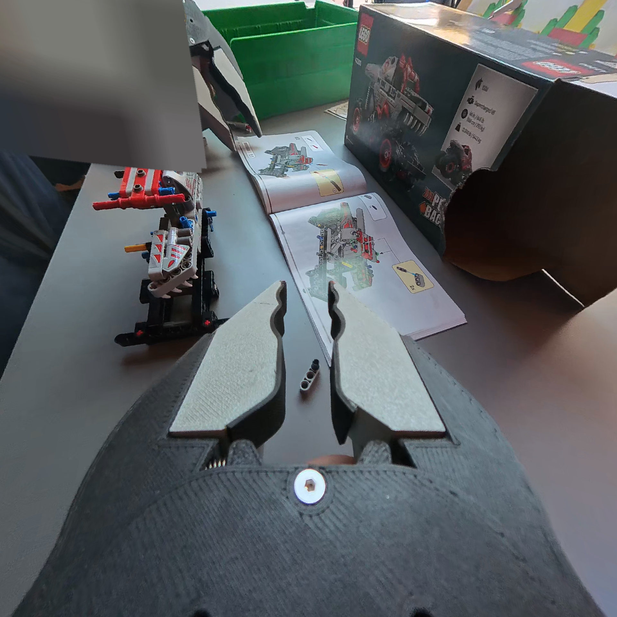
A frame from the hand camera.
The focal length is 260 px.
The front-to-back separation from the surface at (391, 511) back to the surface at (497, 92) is 5.1 inches.
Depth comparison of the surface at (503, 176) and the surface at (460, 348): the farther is the surface at (503, 176).
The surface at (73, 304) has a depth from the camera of 8.9 inches.
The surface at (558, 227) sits 8.9 inches from the camera.
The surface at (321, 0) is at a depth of 20.2 inches.
